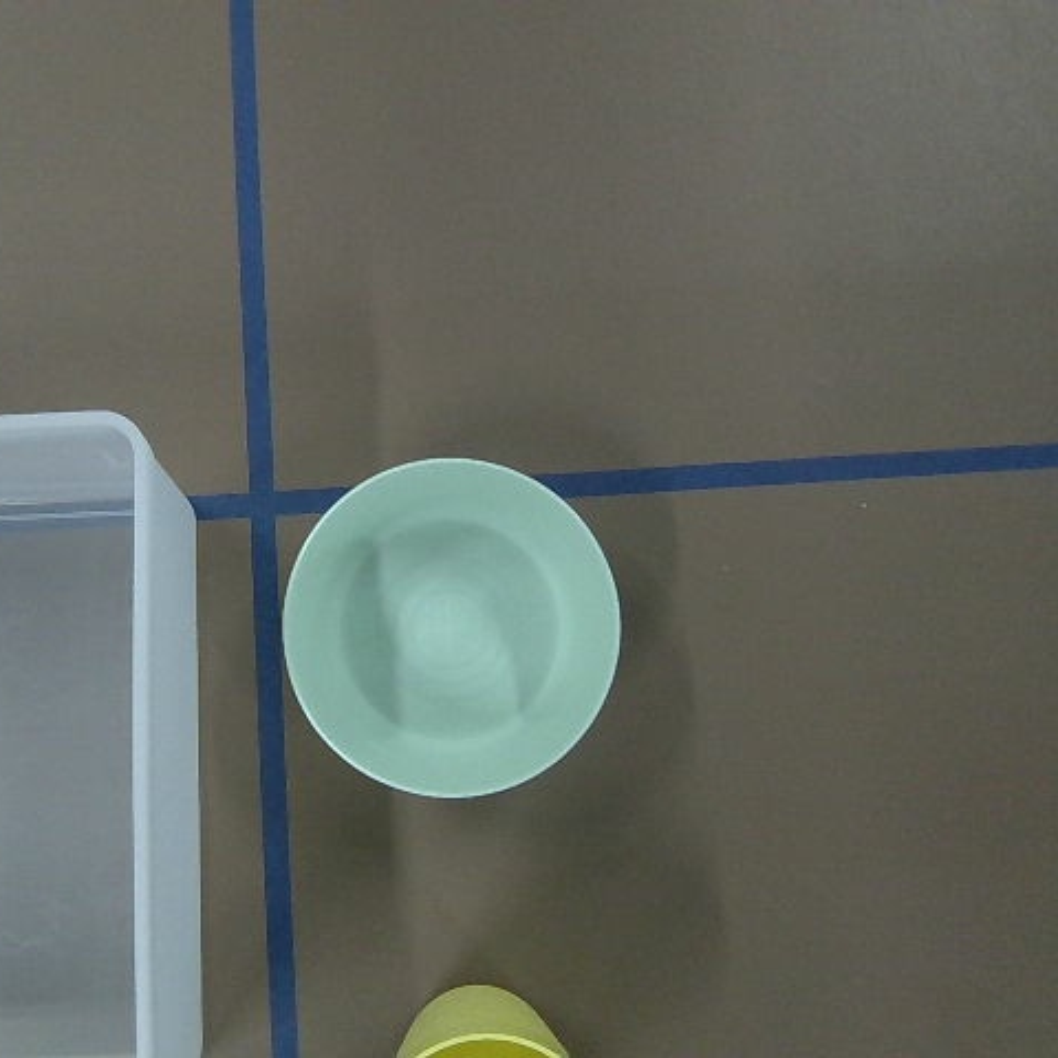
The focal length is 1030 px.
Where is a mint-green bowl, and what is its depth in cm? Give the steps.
Position in the image: (452, 616)
Edges: (451, 459), (451, 796)
Size in pixels = 796 - 459 = 337 px
Real size ≈ 12.0 cm
Depth = focal length * real size / size in pixels = 1030 * 12.0 / 337 = 36.7 cm
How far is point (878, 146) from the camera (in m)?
0.428
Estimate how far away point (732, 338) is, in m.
0.419
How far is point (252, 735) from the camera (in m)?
0.402
